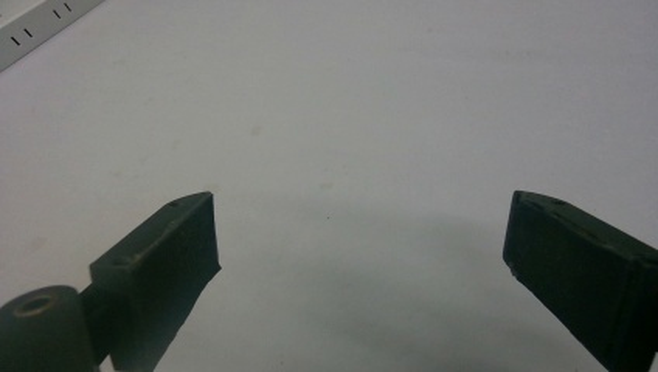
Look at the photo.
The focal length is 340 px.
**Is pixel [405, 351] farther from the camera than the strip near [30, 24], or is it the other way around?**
The strip near [30, 24]

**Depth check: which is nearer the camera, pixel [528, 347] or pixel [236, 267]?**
Pixel [528, 347]

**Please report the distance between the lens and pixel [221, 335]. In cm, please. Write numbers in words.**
Thirteen centimetres

